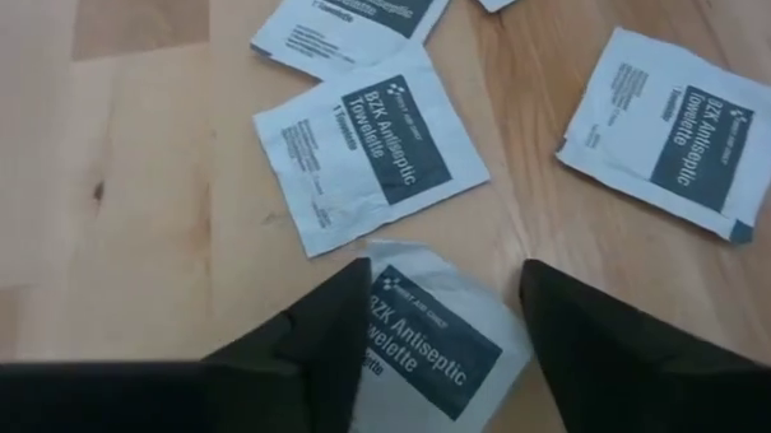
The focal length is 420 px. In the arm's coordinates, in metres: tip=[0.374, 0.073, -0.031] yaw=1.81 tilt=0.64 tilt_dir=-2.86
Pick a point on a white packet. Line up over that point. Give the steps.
White packet: at (678, 133)
Spot straight below the gripper: (450, 275)
Error right in the picture ≈ 0.049 m
Error up in the picture ≈ 0.029 m
Picture right, in the arm's axes = (cos(yaw), sin(yaw)) = (cos(1.81), sin(1.81)) = (-0.237, 0.972)
Picture up, in the arm's axes = (-sin(yaw), cos(yaw)) = (-0.972, -0.237)
Move = error right × picture right + error up × picture up = 0.049 × (-0.237, 0.972) + 0.029 × (-0.972, -0.237) = (-0.040, 0.041) m
Target = tip + move = (0.374, 0.073) + (-0.040, 0.041) = (0.334, 0.114) m
Length of the move = √((-0.040)² + 0.041²) = 0.057 m
Lined up before moving (within 0.02 m)? 0.057 ≥ 0.02, so no
